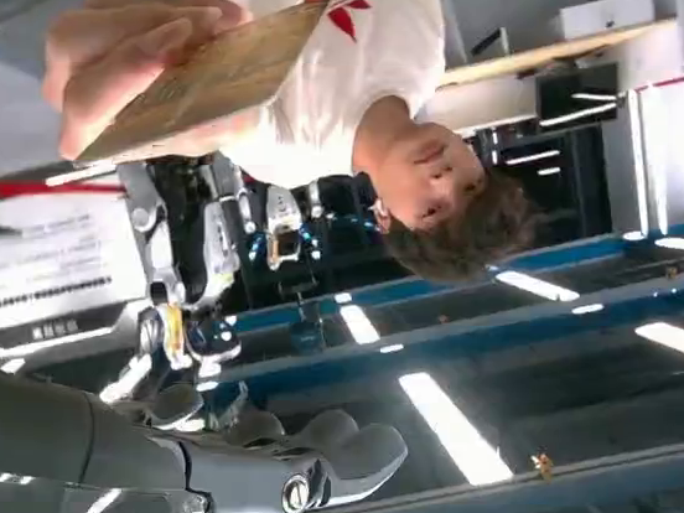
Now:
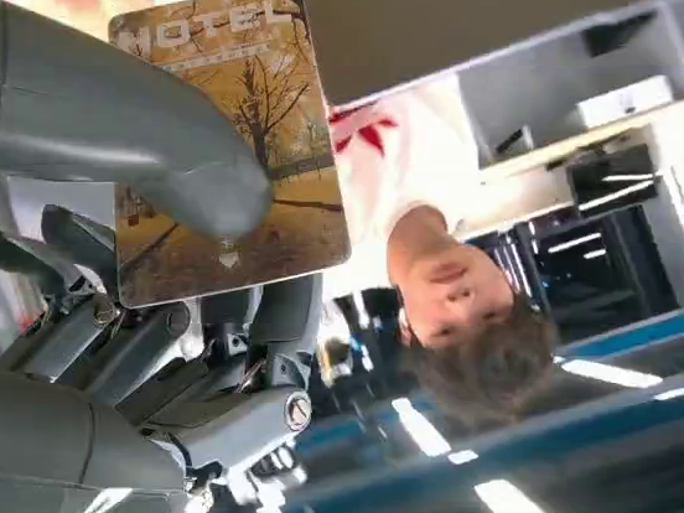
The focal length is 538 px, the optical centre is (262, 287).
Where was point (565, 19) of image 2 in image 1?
out of view
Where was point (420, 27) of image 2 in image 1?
out of view
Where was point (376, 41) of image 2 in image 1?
out of view
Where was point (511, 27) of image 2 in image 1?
out of view
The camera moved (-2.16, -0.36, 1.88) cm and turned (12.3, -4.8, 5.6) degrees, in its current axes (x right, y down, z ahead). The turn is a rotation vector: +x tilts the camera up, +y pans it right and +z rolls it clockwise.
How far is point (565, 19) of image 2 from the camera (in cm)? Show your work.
Match in image 1: out of view, so can't triangulate
Depth by eye ≈ 25.3 cm
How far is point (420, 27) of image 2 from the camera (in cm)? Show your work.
Match in image 1: out of view, so can't triangulate
Depth by eye ≈ 26.5 cm
